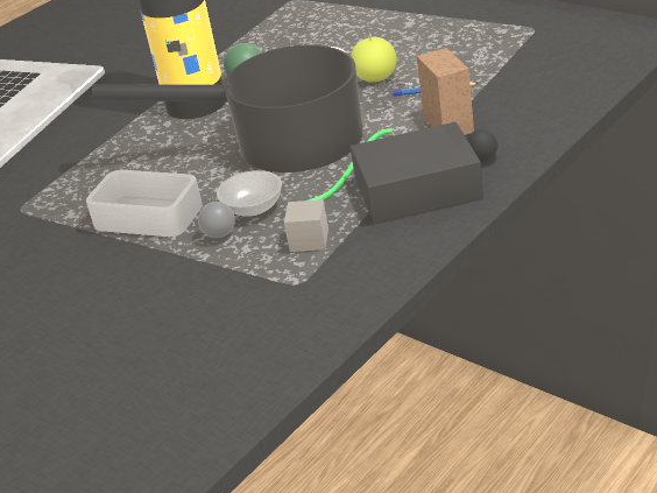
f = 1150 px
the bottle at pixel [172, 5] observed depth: 1.51 metres
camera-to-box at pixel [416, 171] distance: 1.31 metres
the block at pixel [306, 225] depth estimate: 1.29 metres
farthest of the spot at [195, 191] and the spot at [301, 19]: the spot at [301, 19]
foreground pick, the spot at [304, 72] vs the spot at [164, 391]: the spot at [164, 391]
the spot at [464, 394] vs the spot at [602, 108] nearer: the spot at [602, 108]
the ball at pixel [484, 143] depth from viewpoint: 1.38 metres
